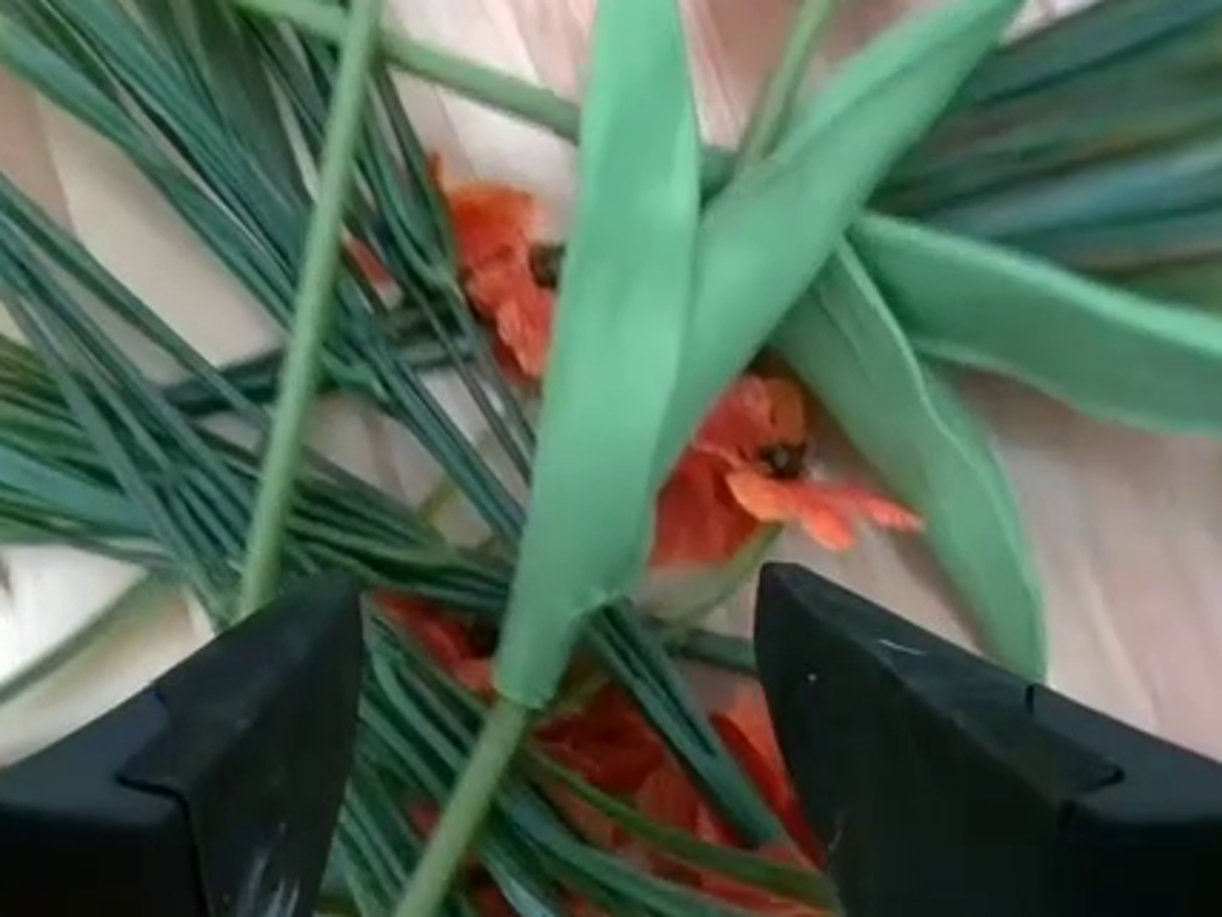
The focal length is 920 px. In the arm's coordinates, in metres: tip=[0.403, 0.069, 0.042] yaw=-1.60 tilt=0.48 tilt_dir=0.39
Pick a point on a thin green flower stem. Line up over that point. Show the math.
Thin green flower stem: at (783, 84)
Where the gripper would land: (580, 607)
Error right in the image ≈ 0.028 m
Error up in the image ≈ 0.072 m
Image right, in the arm's axes = (cos(yaw), sin(yaw)) = (cos(-1.60), sin(-1.60)) = (-0.029, -1.000)
Image up, in the arm's axes = (-sin(yaw), cos(yaw)) = (1.000, -0.029)
Move = error right × image right + error up × image up = 0.028 × (-0.029, -1.000) + 0.072 × (1.000, -0.029) = (0.071, -0.030) m
Target = tip + move = (0.403, 0.069) + (0.071, -0.030) = (0.474, 0.039) m
Distance to move = √(0.071² + (-0.030)²) = 0.077 m
Lined up before the move (within 0.02 m)? 0.077 ≥ 0.02, so no
